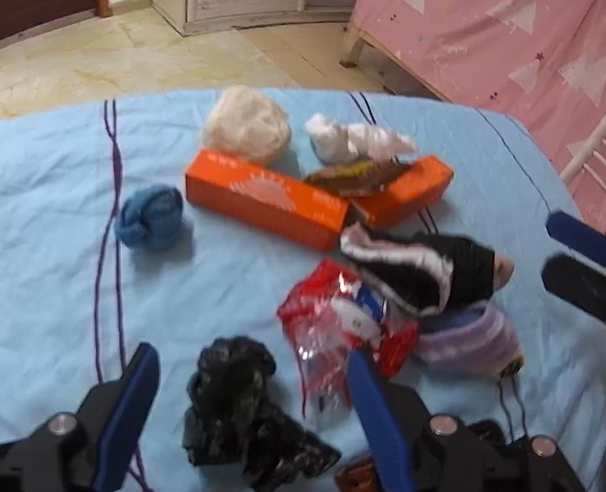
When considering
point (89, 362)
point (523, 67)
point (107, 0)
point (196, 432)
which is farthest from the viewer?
point (107, 0)

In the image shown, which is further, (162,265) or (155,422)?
(162,265)

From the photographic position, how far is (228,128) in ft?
0.680

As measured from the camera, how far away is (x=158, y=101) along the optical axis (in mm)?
252

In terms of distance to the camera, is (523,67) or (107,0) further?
(107,0)

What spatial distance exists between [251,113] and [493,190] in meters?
0.216

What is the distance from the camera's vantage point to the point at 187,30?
5.590 feet

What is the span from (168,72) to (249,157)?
1604 mm

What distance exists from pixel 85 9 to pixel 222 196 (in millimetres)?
2458

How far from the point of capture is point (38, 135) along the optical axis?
8.27 inches

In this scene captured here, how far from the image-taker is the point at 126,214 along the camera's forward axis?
16.8 centimetres

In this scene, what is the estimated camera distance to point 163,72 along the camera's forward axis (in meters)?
1.493

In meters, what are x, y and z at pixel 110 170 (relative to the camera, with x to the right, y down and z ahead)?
(-0.120, -0.050, 0.207)

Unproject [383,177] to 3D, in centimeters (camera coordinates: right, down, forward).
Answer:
(4.4, -3.7, 19.5)

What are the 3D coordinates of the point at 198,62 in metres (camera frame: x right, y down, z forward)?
(-0.477, -0.898, 1.583)

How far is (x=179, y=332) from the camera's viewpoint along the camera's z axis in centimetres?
16.6

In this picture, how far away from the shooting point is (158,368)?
4.28 inches

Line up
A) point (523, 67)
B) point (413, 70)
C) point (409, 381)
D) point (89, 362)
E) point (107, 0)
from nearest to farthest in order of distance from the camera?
point (89, 362), point (409, 381), point (523, 67), point (413, 70), point (107, 0)

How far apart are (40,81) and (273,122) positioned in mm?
1828

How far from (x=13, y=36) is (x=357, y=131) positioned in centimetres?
248.4

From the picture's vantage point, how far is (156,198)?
172 millimetres

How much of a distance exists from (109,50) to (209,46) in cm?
53.6
